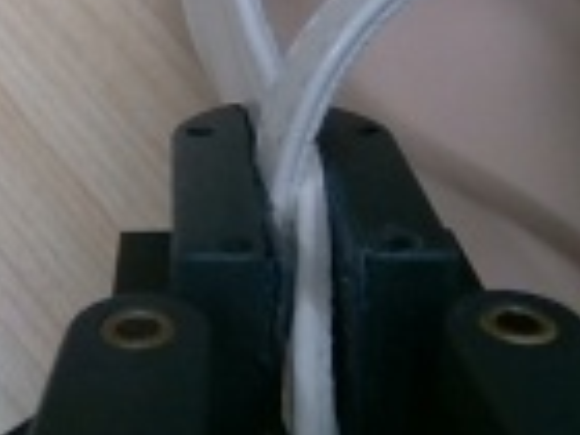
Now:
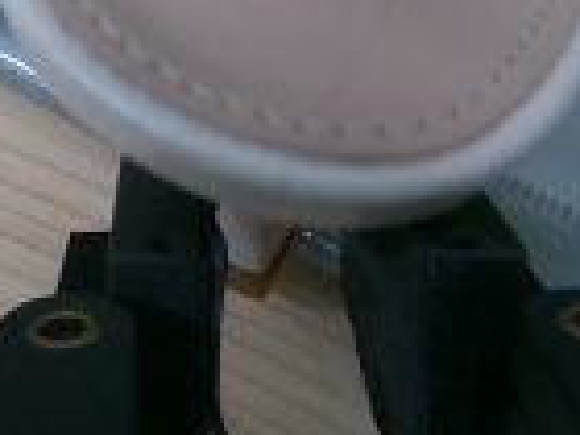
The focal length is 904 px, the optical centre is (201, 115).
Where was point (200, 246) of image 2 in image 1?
on the gripper
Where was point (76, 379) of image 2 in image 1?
on the gripper
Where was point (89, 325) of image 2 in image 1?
on the gripper
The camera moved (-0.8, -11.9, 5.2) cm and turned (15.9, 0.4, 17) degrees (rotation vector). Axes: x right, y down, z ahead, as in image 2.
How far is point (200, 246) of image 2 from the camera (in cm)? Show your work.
Same point in image 1: it moves with the camera, so can't triangulate
Estimated depth ~ 7.9 cm
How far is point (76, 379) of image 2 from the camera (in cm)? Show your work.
Same point in image 1: it moves with the camera, so can't triangulate
Estimated depth ~ 6.5 cm
